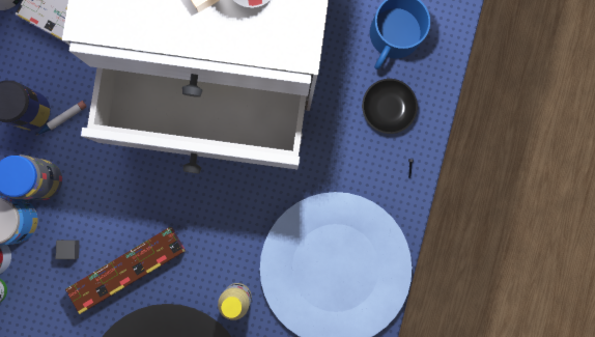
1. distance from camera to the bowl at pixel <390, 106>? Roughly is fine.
5 ft.
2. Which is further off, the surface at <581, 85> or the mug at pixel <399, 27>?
The surface at <581, 85>.
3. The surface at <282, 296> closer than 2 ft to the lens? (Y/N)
N.
